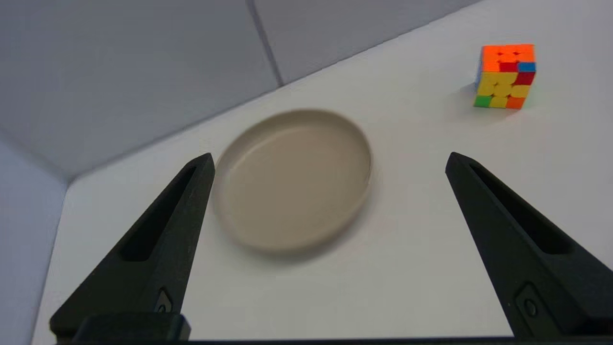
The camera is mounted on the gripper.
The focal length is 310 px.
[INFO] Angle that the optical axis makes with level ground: 50 degrees
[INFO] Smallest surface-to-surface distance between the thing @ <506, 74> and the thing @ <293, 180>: 14.9 centimetres
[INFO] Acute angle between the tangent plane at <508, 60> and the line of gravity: 89 degrees
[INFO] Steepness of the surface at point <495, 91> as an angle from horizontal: 89 degrees
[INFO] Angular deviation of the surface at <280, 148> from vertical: 86 degrees
